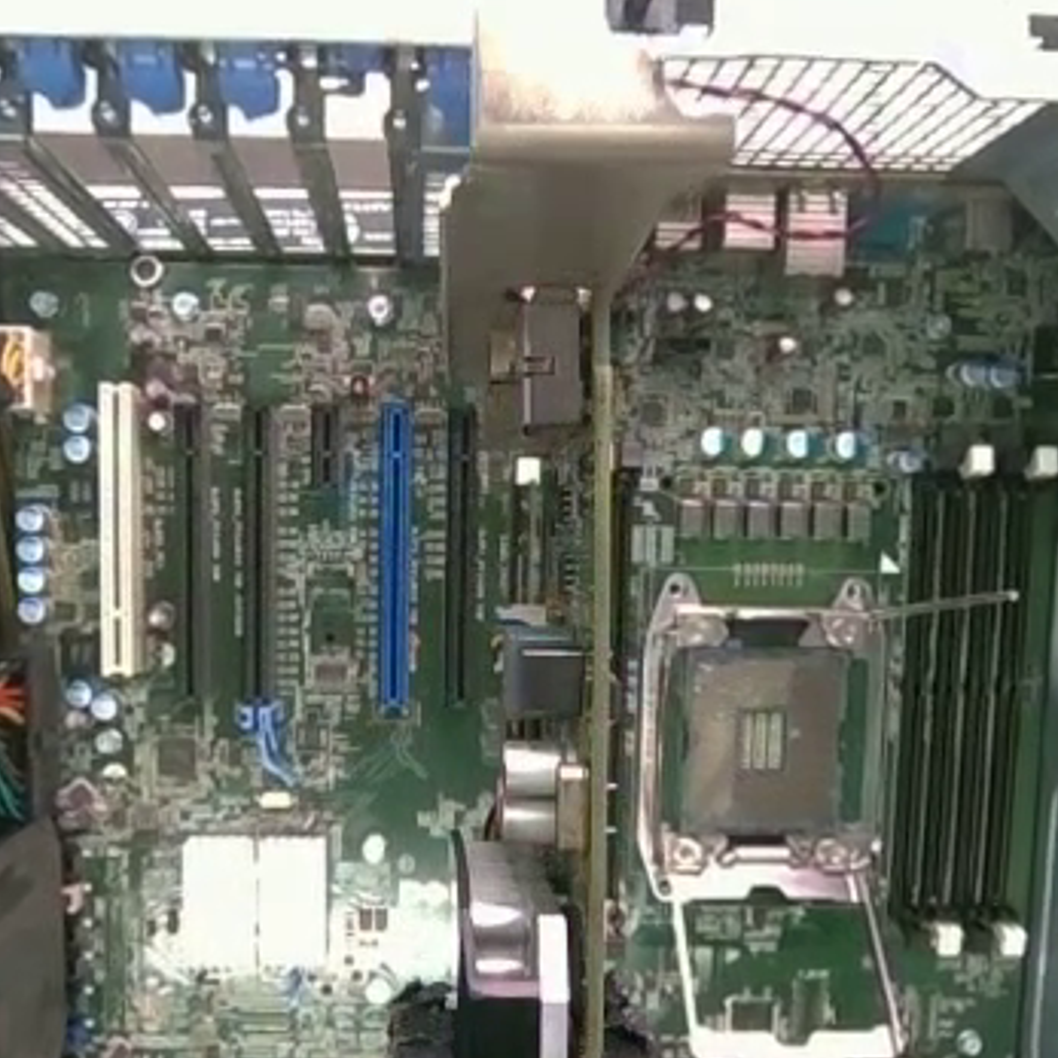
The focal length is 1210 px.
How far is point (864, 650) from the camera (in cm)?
37.2
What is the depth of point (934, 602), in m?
0.370
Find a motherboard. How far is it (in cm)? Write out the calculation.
Position in the image: (306, 583)
Opposite edges: (63, 721), (1041, 682)
Apparent span = √((1041 − 63)² + (721 − 682)²) = 979 px
Physical span ≈ 30.3 cm
Distance from the camera = focal length × physical span ÷ apparent span = 1210 × 30.3 ÷ 979 = 37.4 cm
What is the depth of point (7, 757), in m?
0.341
